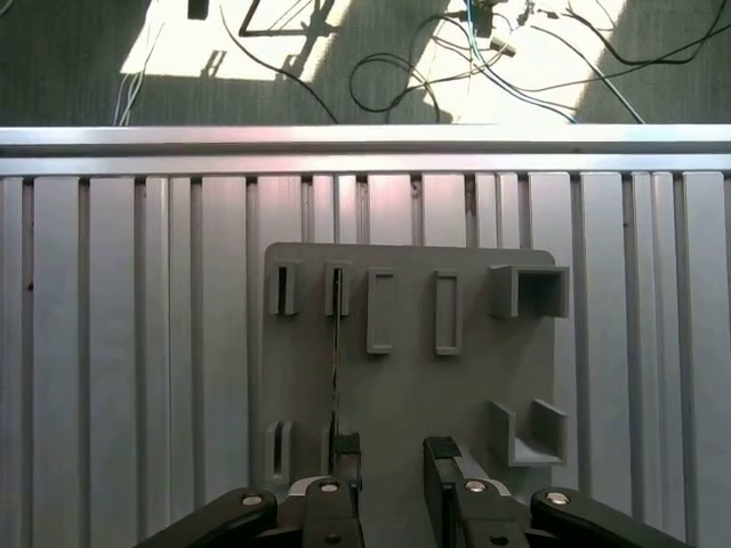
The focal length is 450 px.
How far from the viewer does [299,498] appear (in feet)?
0.37

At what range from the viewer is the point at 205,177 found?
32.6cm

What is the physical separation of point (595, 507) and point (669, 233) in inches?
11.96

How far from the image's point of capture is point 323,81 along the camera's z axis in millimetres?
1169

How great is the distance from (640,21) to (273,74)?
39.34 inches

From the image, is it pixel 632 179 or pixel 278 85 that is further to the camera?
pixel 278 85

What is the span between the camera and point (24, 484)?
1.027ft

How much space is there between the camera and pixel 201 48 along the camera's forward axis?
1161mm

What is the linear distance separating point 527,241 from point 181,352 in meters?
0.26

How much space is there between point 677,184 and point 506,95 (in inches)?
37.60

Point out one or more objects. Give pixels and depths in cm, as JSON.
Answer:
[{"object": "grey tray", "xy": [412, 388], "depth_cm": 31.7}]

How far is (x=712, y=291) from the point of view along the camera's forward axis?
33.4cm

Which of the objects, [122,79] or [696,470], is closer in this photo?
[696,470]

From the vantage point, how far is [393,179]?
1.080 feet

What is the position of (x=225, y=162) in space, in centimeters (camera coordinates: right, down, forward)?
(-9.9, -8.5, 32.6)

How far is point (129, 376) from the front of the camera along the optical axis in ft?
1.04

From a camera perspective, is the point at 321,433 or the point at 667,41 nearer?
the point at 321,433

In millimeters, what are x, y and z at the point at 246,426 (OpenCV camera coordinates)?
(-83, 103, 319)
